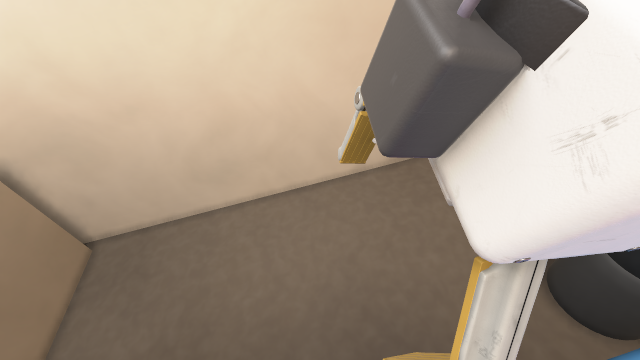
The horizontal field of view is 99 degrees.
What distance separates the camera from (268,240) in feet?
3.805

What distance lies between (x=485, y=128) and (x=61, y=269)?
1.499m

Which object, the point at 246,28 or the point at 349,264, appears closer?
the point at 246,28

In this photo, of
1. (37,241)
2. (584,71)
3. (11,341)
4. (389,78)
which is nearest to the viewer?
(584,71)

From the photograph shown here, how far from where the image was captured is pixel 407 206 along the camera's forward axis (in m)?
1.196

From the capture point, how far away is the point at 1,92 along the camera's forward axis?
0.815m

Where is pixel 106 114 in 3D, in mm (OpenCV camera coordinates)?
(-725, -222, 925)

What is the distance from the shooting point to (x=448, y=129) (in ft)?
0.241

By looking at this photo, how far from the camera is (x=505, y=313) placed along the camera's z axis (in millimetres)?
92

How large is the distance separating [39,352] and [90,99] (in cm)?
86.4

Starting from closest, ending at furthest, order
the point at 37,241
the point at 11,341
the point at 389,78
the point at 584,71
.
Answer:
the point at 584,71, the point at 389,78, the point at 11,341, the point at 37,241

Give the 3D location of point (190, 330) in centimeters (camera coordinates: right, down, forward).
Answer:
(-44.4, 51.6, 93.5)

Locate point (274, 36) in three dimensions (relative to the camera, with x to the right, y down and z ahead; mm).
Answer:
(-148, -467, 886)

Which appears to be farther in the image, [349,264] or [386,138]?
[349,264]

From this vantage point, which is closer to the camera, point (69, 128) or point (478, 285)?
point (478, 285)

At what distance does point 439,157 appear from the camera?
0.284ft

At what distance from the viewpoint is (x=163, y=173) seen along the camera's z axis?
1128 millimetres

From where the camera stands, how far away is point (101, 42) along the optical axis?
2.597 feet

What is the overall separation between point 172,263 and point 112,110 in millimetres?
629

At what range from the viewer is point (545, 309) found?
0.845 m

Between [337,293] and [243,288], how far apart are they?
0.353 meters

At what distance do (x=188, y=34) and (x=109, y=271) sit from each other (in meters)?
1.013

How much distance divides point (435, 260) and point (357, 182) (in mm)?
502
